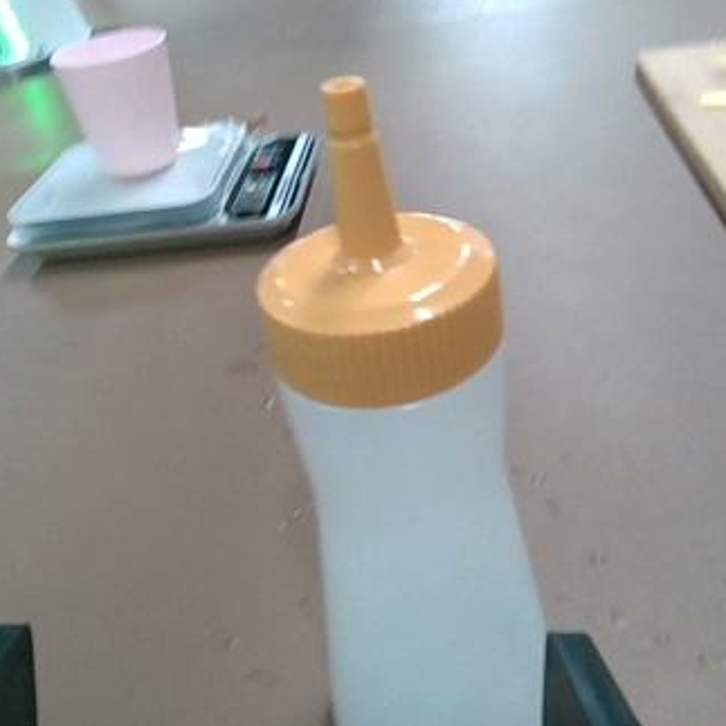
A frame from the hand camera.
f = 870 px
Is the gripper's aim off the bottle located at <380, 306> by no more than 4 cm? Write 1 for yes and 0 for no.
0
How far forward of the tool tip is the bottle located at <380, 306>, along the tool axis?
1.6 cm
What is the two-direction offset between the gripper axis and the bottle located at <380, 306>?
right 1.6 cm / up 6.3 cm
